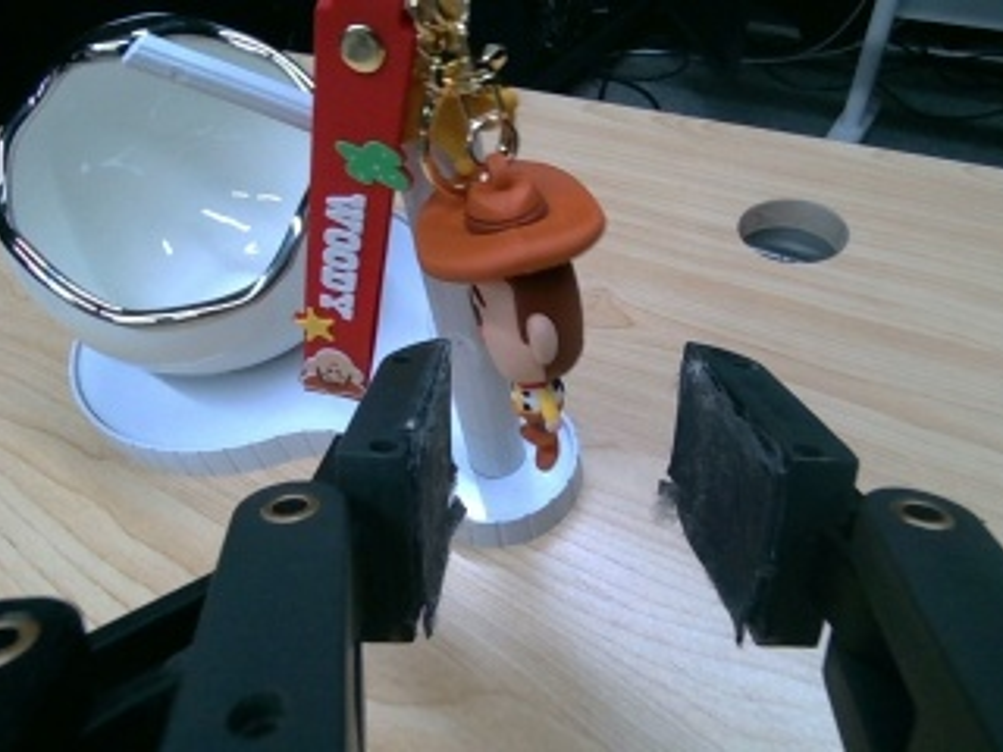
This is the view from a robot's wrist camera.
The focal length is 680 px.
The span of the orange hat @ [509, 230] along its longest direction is 4 cm.
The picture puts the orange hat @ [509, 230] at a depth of 12 cm.
